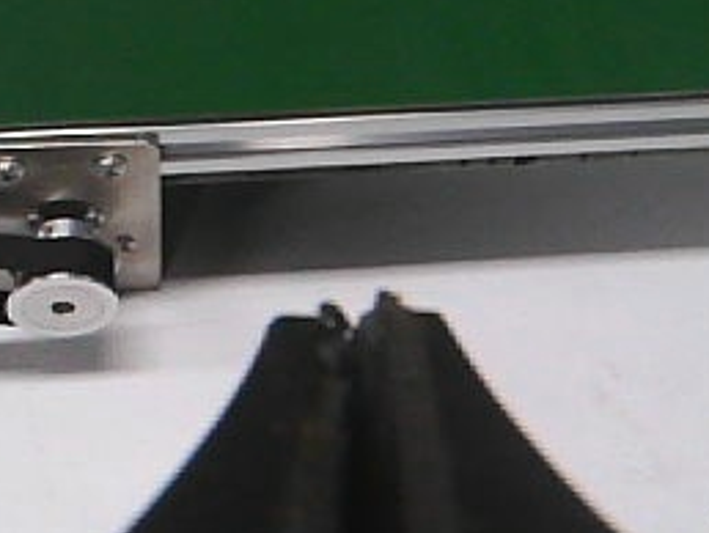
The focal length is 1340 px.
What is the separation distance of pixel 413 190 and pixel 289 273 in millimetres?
49

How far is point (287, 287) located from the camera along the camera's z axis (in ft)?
1.287

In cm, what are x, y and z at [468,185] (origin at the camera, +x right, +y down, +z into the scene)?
(3.5, -2.5, 41.7)

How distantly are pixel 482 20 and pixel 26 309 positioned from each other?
0.140 meters

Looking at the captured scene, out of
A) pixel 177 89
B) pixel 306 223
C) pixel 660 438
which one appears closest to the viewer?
pixel 177 89

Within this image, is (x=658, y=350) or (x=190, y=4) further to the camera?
(x=658, y=350)

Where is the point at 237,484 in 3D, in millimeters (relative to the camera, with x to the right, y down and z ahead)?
(-7, 14, 89)

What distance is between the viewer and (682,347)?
0.390m

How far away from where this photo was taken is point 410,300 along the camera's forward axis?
1.289 feet

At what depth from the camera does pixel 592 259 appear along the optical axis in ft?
1.328

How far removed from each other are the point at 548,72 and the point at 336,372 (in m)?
0.253

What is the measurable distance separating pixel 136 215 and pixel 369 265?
0.076m

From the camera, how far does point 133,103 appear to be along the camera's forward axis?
335 mm

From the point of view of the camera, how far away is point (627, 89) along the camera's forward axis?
0.348 metres

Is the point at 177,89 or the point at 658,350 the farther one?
the point at 658,350

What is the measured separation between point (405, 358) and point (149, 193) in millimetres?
250

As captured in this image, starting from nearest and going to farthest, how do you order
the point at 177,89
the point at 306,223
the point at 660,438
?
the point at 177,89 < the point at 660,438 < the point at 306,223

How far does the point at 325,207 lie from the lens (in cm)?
40.9

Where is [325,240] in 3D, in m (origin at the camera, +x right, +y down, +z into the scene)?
(-0.009, -0.008, 0.402)

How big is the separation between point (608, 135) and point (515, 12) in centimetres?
4.2

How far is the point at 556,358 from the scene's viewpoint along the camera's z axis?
38.5 cm

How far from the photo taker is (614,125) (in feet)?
1.150

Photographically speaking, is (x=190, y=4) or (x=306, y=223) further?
(x=306, y=223)
